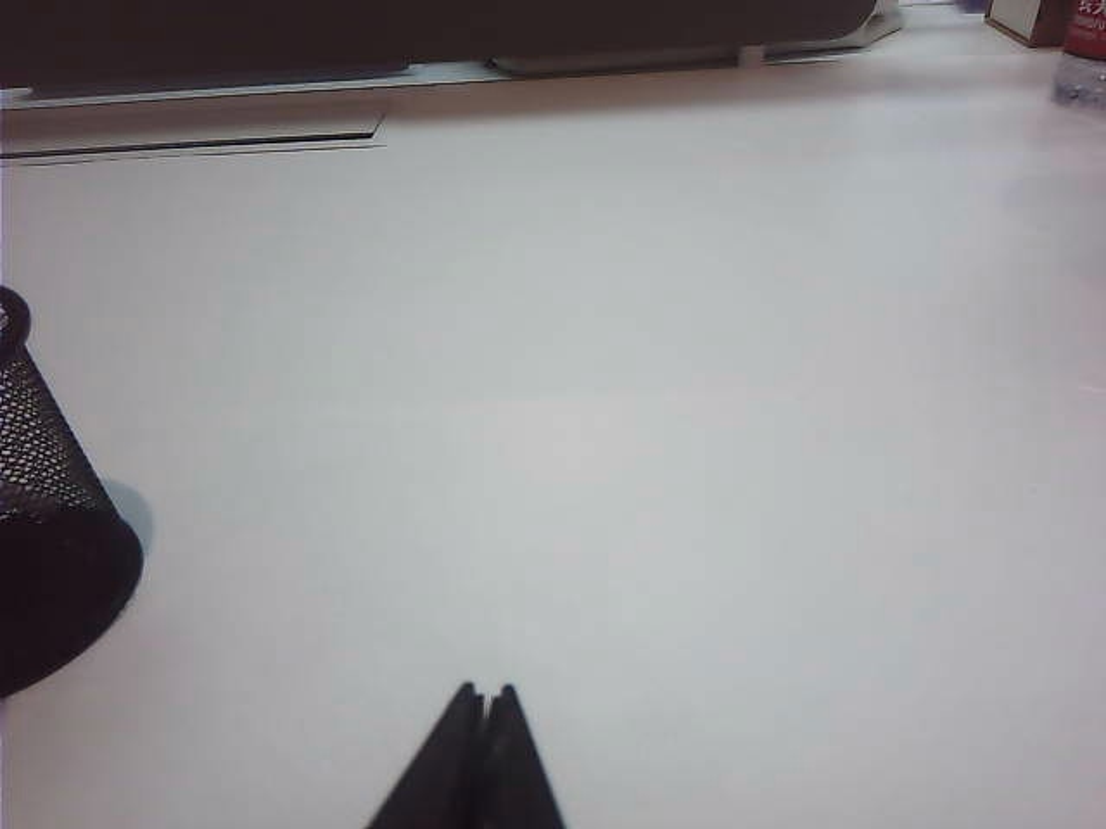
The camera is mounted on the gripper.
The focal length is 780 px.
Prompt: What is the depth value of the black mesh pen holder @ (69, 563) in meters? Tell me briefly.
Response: 0.250 m or so.

